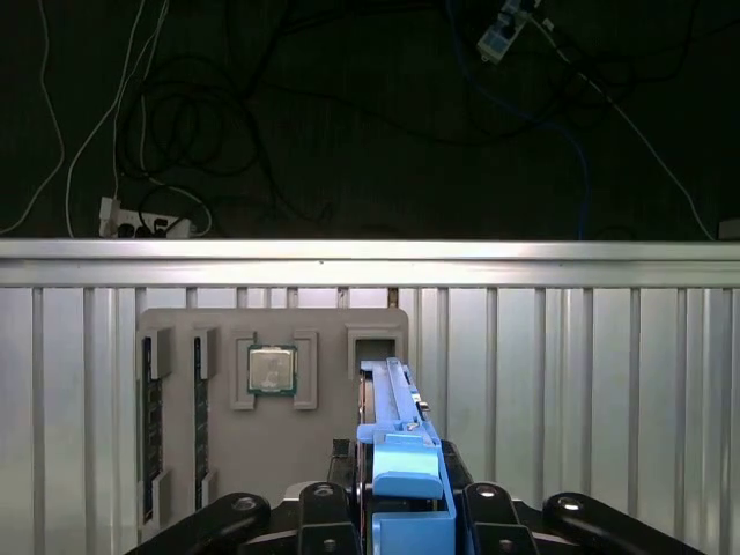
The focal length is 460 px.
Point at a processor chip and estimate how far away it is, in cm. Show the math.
Pixel: (271, 363)
Endpoints: (271, 346), (271, 393)
Size in the image = 393 − 346 = 47 px
Real size ≈ 3.6 cm
Distance from the camera = focal length × real size / size in the image = 460 × 3.6 / 47 = 35.2 cm
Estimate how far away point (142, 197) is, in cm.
118.3
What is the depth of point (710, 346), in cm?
37.8
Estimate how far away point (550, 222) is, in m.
1.225
